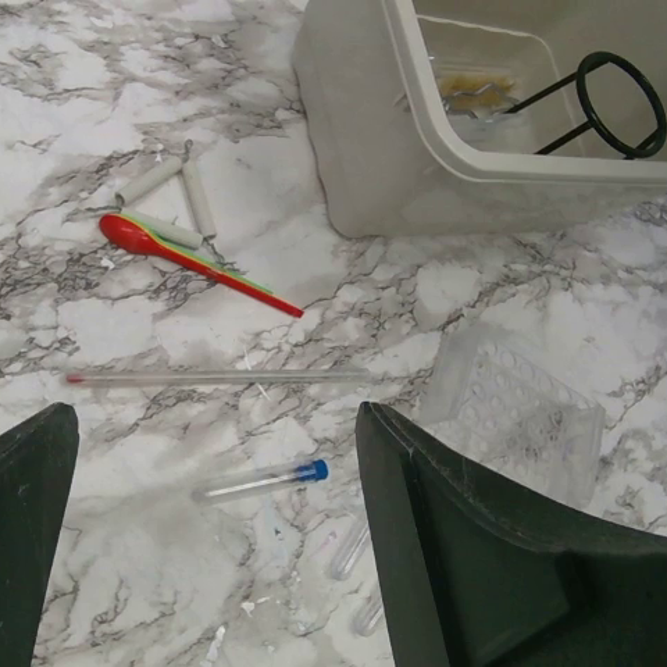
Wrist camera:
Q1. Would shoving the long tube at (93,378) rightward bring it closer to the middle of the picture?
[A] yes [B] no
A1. A

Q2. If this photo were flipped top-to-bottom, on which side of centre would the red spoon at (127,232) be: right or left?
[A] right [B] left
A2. B

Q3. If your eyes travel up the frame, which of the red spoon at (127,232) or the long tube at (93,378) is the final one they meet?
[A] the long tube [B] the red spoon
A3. B

